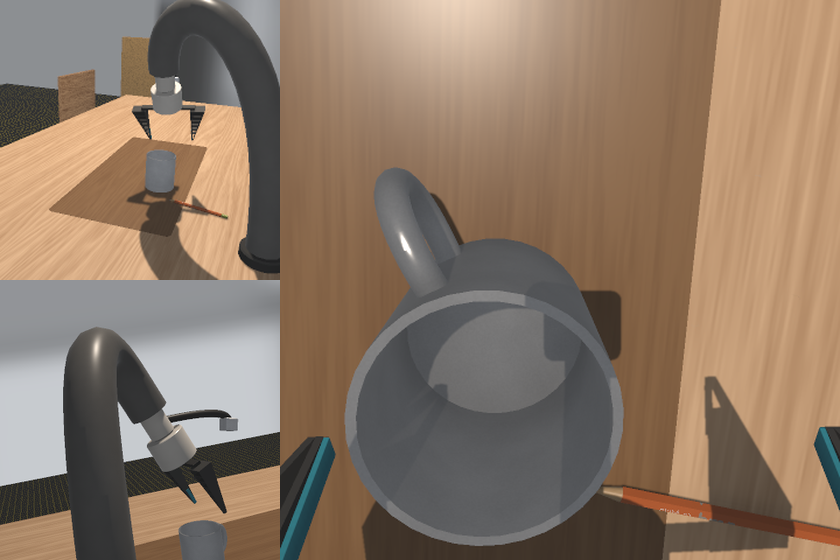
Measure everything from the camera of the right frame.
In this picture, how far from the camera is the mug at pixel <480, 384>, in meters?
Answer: 0.265 m.
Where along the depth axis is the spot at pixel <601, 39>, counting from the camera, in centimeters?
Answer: 24.2 cm.
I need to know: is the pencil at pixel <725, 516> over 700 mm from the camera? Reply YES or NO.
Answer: NO.
